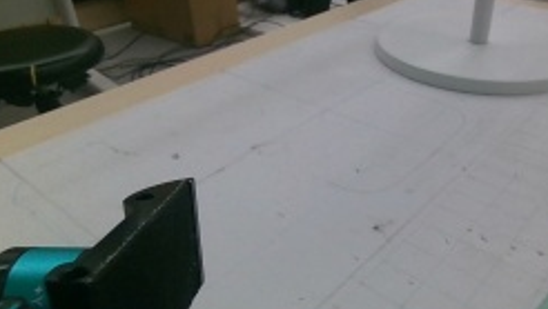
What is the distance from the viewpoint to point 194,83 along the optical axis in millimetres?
453

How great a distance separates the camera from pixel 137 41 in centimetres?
246.2

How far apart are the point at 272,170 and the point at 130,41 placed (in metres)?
2.311

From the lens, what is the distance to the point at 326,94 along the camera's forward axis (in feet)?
1.370

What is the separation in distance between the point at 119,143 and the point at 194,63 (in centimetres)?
15.2

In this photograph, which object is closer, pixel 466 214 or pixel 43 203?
pixel 466 214

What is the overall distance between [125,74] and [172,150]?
1.883 meters

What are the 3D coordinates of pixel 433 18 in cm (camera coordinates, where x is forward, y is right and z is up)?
(54.4, 18.3, 15.6)

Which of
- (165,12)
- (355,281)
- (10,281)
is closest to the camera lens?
(10,281)

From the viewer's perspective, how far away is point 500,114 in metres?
0.370

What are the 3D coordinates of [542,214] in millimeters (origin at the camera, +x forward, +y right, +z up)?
(266, 158, -35)

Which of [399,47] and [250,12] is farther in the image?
[250,12]

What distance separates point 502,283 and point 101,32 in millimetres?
2652

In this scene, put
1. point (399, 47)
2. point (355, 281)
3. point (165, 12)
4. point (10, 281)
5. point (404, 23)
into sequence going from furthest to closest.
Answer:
point (165, 12) → point (404, 23) → point (399, 47) → point (355, 281) → point (10, 281)

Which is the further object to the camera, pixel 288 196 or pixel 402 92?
pixel 402 92

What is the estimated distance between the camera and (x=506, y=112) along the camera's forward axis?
1.220 ft

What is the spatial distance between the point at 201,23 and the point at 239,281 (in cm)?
220.7

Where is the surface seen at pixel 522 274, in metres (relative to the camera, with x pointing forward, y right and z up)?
(0.229, 0.126, -0.061)

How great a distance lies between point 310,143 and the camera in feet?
1.157

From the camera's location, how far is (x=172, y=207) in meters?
0.092

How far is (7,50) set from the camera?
1.155 metres

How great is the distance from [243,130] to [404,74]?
16.7 centimetres

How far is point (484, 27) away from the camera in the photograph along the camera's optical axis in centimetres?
46.4
